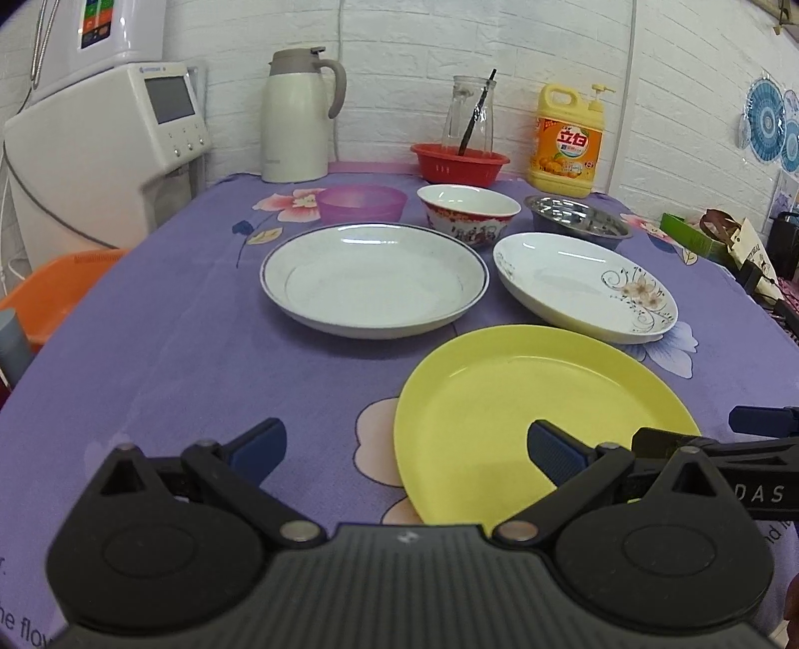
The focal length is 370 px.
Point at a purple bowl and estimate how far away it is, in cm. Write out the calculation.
Location: (370, 210)
Edge pixels: (317, 205), (406, 202)
Size in the image = √((406 − 317)² + (205 − 202)²) = 89 px
Real size ≈ 9.0 cm
Distance = focal length × real size ÷ size in the image = 370 × 9.0 ÷ 89 = 37.4 cm
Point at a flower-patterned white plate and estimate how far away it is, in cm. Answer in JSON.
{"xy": [587, 289], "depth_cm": 33.0}
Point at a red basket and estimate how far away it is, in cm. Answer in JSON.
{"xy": [478, 167], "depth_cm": 57.4}
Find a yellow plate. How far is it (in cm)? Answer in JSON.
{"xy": [467, 409], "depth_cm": 20.1}
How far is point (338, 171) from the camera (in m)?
0.67
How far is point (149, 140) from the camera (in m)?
0.42
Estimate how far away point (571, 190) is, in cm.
67.6
